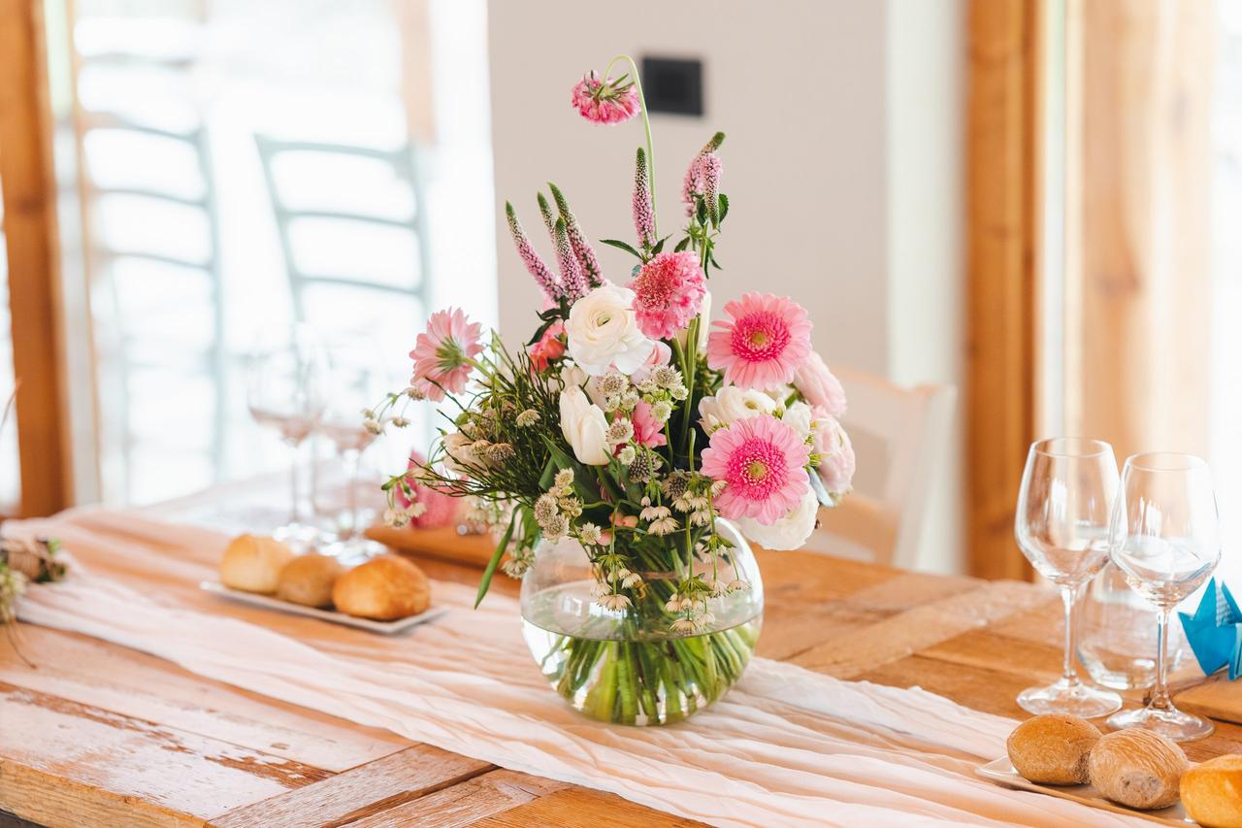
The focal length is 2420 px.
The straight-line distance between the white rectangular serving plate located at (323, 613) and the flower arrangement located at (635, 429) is 51 centimeters.
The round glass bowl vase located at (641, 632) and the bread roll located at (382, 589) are 39 centimeters apart.
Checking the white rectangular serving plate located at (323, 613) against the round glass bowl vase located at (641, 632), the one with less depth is the round glass bowl vase.
